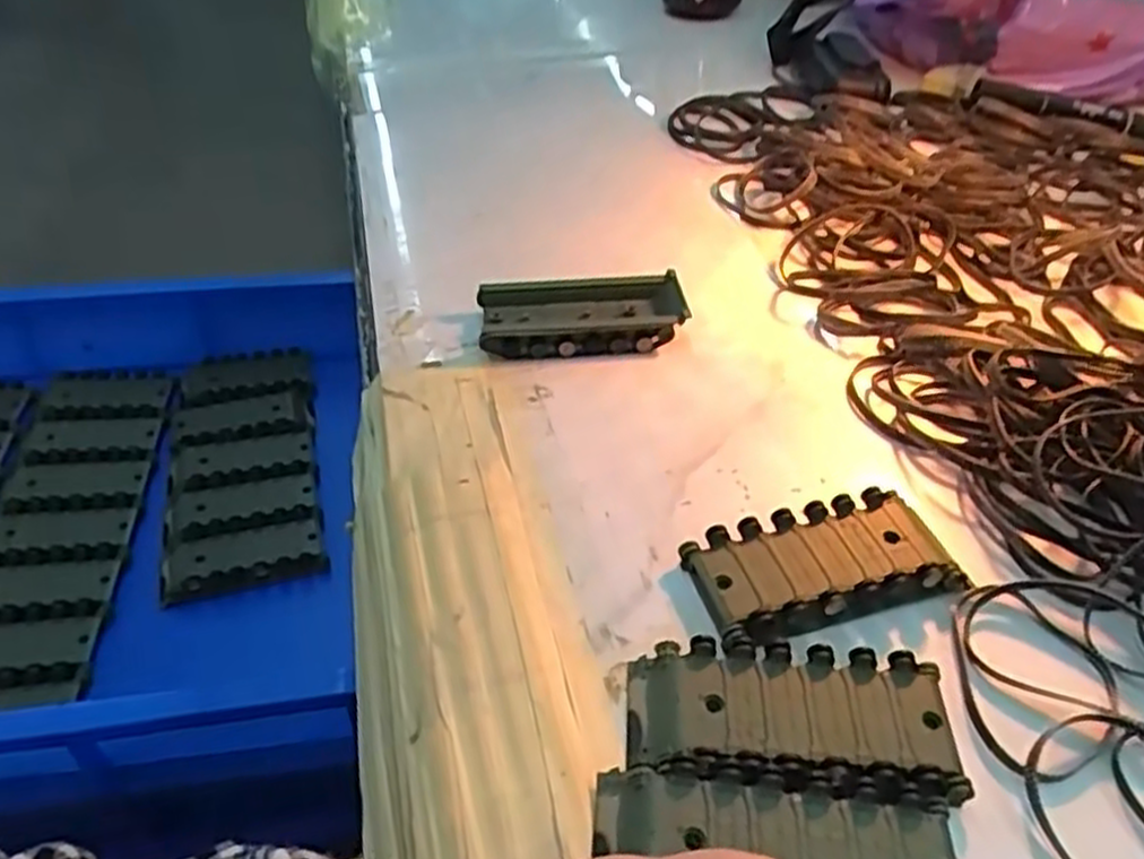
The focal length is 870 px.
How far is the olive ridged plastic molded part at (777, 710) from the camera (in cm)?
26.6
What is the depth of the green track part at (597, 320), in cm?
42.5
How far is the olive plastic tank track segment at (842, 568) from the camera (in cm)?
31.1
